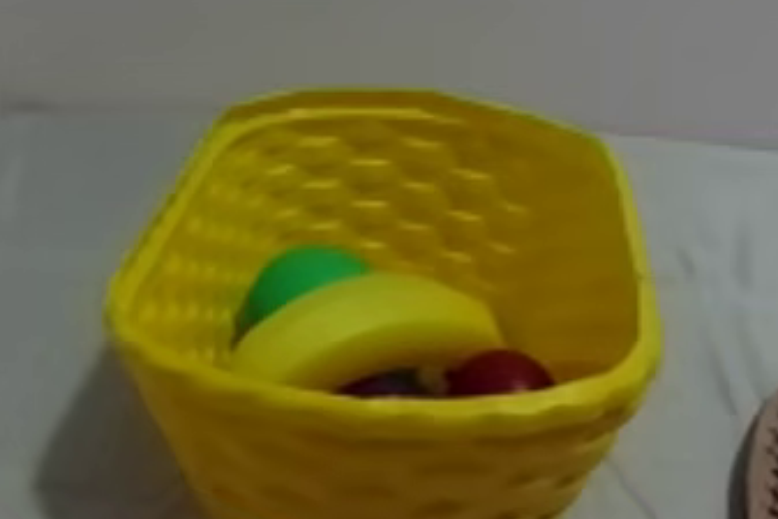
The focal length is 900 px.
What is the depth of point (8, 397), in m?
0.403
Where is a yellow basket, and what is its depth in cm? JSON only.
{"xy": [472, 194], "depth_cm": 43.1}
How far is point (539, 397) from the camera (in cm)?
24.4
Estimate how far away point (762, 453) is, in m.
0.345
